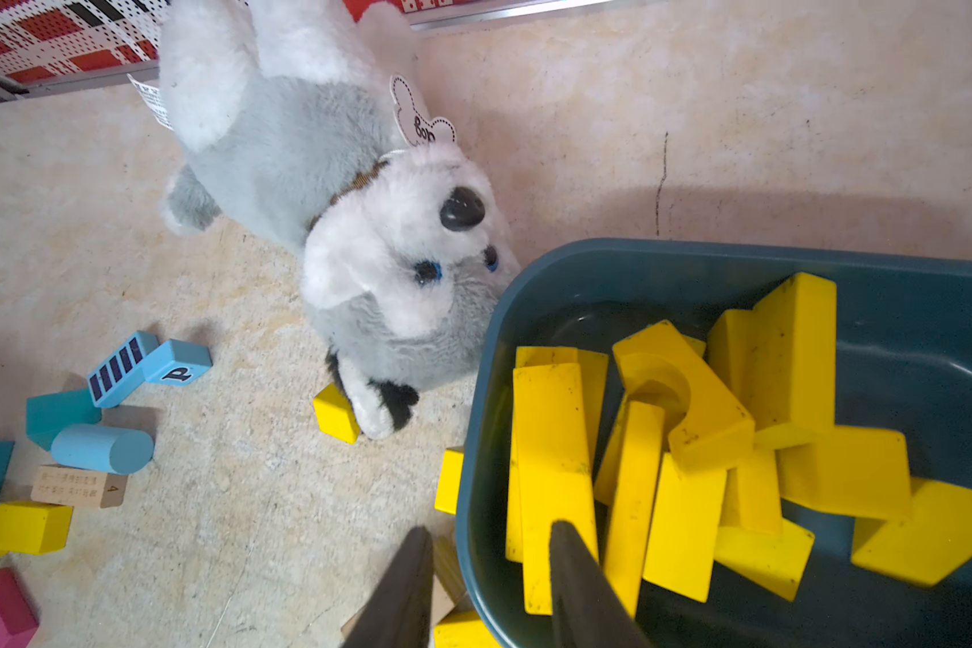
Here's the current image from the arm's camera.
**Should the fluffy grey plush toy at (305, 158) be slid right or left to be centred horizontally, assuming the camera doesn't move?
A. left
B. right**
B

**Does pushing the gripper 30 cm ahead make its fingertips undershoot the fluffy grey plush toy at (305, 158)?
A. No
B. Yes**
A

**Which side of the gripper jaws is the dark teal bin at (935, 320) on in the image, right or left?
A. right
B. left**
A

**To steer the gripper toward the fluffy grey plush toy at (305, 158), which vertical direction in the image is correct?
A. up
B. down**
A

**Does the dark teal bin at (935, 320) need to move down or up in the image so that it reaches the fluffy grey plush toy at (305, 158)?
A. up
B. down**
A

